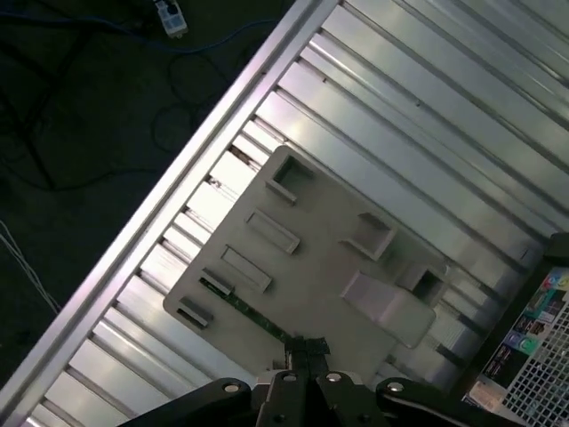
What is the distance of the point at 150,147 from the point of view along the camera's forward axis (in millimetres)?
1194

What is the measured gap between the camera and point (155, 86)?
3.941 feet

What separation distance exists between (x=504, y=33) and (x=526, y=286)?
27.2 cm

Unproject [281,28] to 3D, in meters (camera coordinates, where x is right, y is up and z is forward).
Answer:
(-0.003, 0.200, 0.371)

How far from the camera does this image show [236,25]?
1.222 meters

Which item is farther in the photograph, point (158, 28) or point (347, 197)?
point (158, 28)

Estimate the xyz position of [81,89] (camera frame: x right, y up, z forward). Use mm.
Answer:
(-694, 439, 1189)

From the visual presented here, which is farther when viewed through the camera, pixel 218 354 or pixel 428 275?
pixel 218 354

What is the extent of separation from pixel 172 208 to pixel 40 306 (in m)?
1.115

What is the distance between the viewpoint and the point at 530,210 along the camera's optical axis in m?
0.374

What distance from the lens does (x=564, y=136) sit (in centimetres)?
37.7

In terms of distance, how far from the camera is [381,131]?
372 millimetres

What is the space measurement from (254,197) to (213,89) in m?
0.976

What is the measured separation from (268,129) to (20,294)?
1.234 meters

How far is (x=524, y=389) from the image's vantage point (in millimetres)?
294

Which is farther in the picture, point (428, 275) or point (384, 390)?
point (428, 275)

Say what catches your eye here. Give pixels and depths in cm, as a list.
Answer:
- fixture plate (329, 268): 35.6 cm

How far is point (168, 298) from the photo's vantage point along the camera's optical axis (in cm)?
35.2
